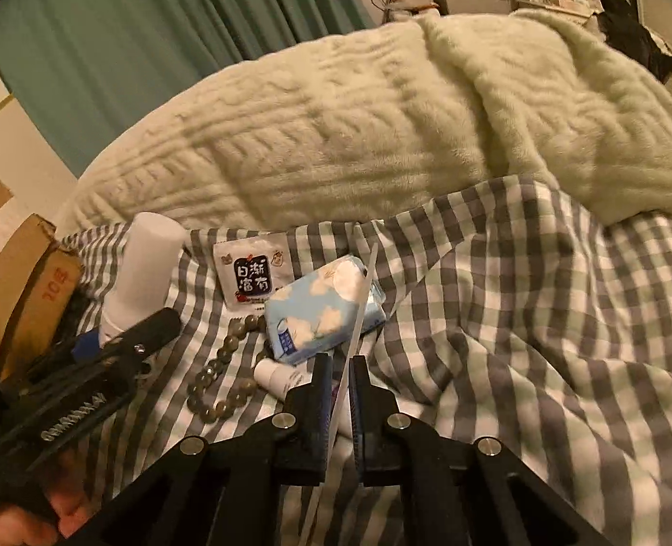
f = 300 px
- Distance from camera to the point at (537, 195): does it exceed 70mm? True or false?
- True.
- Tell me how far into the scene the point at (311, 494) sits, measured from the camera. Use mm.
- Roughly 116mm.
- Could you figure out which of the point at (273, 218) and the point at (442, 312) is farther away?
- The point at (273, 218).
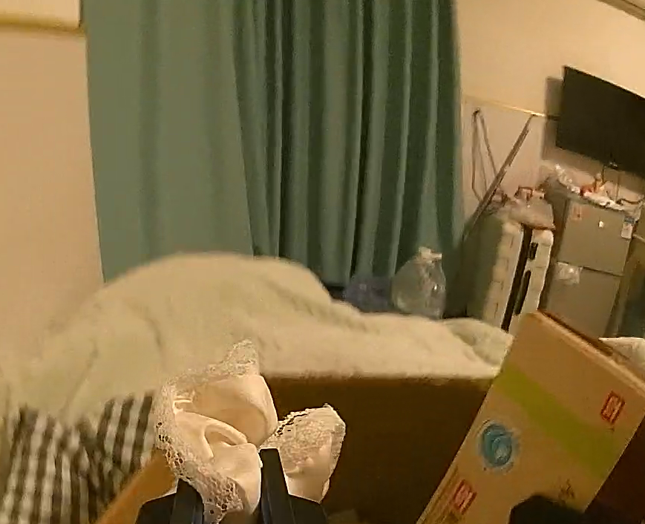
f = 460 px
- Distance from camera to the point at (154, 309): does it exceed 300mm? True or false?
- True.
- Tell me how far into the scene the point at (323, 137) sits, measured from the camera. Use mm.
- Roughly 2098mm.
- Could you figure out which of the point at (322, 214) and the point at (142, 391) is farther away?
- The point at (322, 214).
